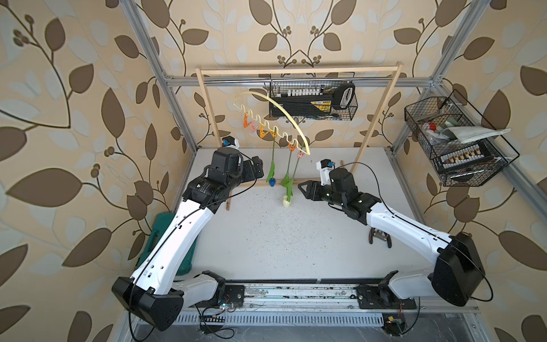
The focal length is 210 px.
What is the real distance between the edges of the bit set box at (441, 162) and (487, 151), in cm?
12.0
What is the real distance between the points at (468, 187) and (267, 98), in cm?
80.9
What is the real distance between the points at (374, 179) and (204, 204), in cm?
52.4
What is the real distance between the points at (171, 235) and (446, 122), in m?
0.948
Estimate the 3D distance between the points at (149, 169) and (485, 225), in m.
1.271
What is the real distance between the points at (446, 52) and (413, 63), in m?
0.113
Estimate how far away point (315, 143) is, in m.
1.245
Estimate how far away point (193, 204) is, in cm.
46.0
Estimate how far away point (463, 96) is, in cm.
76.6
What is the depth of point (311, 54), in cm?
86.1
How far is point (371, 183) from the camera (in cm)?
107.7
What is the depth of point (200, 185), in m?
0.479
